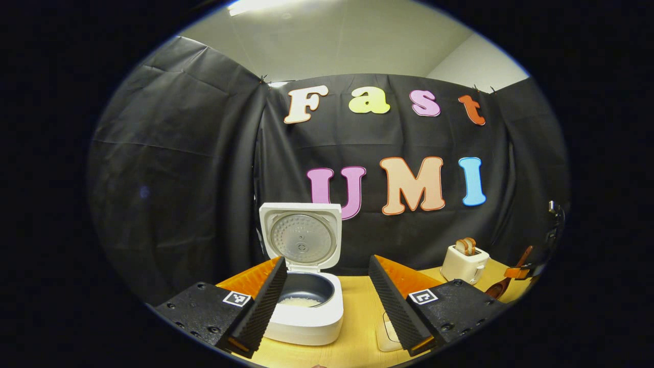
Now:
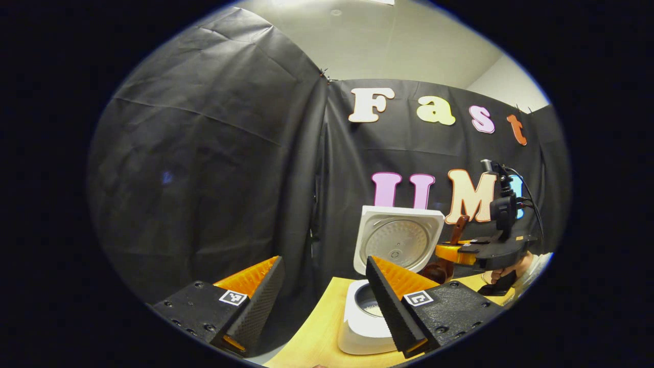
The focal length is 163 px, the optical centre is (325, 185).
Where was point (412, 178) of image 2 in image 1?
[342, 171]
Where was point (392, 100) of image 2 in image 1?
[325, 97]
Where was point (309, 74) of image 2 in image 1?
[245, 85]
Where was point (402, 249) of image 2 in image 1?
[307, 242]
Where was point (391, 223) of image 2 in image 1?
[287, 217]
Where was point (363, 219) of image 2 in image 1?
[261, 214]
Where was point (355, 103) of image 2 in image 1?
[291, 105]
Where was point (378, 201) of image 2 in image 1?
[315, 196]
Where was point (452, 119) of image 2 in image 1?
[387, 107]
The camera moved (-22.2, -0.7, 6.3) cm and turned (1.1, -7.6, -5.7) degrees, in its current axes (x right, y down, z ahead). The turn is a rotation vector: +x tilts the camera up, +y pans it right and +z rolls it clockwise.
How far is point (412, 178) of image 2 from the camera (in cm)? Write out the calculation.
In image 1: (342, 171)
Lens distortion: too large to triangulate
Depth ≈ 70.7 cm
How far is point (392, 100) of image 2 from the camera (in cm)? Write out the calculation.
In image 1: (325, 97)
Lens distortion: too large to triangulate
Depth ≈ 78.0 cm
